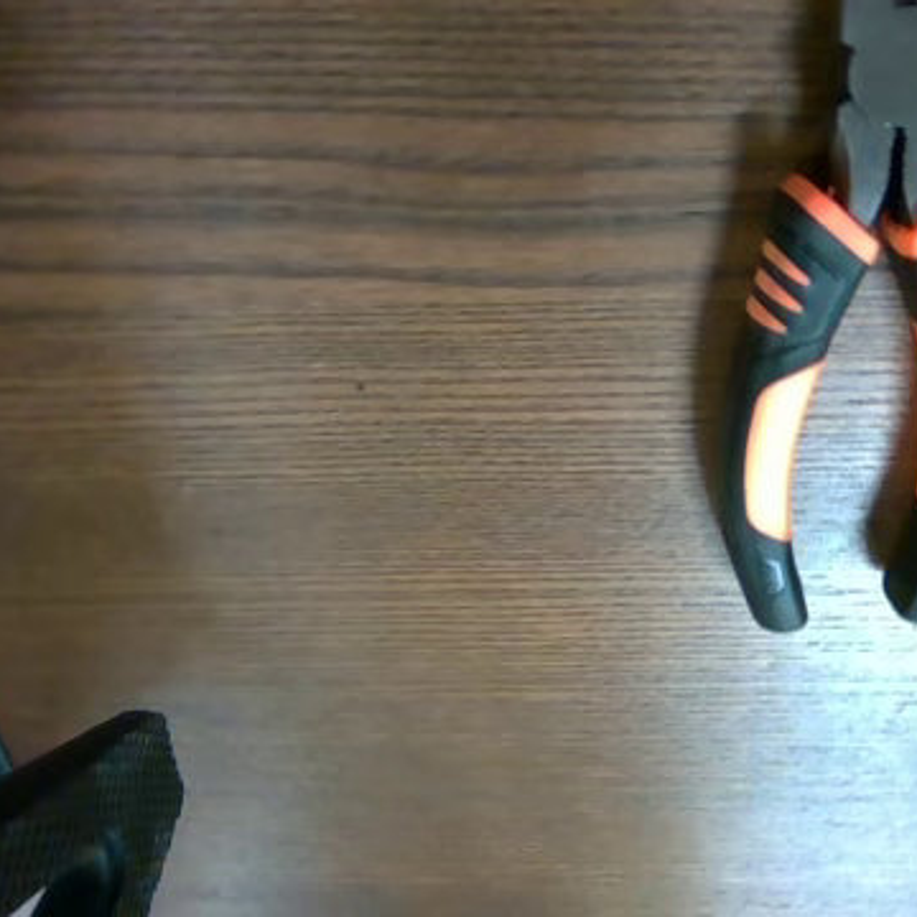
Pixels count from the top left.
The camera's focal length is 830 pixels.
**The pliers: how far above or below the gripper axis, as the wrist camera sees it, in m?**
Up 0.054m

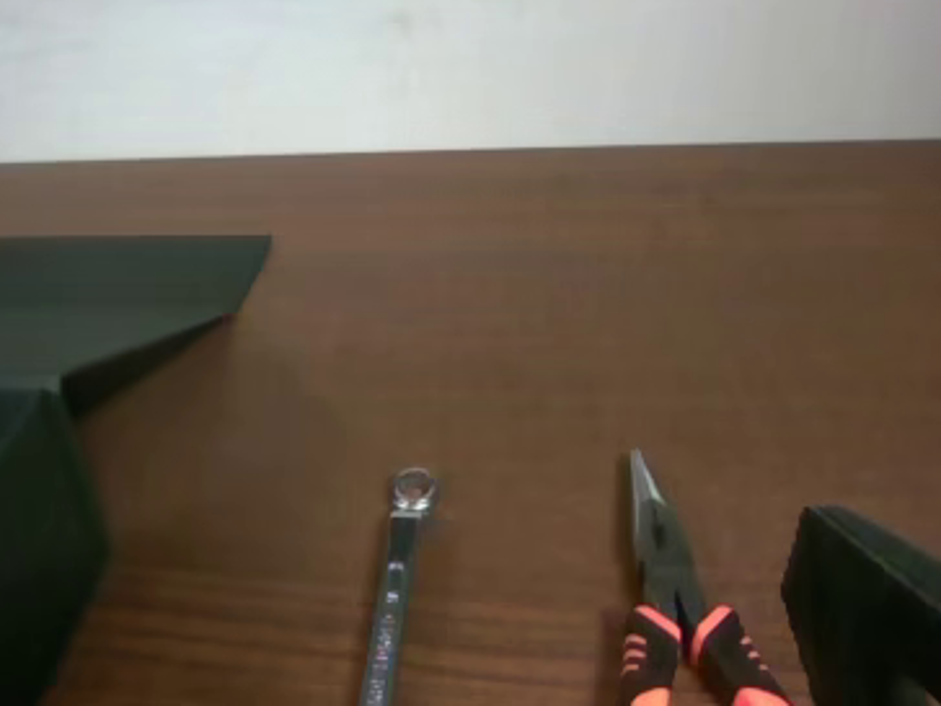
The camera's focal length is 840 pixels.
**The pliers: how far above or below the gripper axis, as the wrist camera sees it, in m?**
Down 0.143m

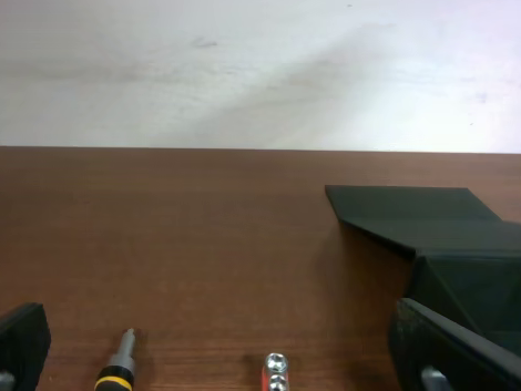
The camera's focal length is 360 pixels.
**The screwdriver: how far above or below the gripper axis, as the wrist camera sees it, in m?**
Down 0.143m

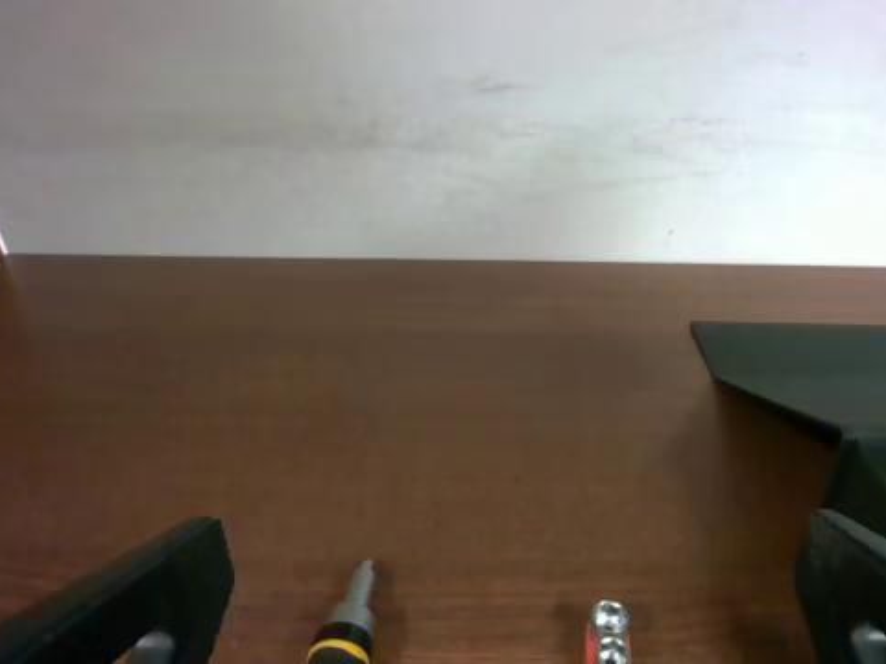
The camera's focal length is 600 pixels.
**The screwdriver: how far above or below the gripper axis, as the wrist camera sees it, in m?**
Down 0.145m

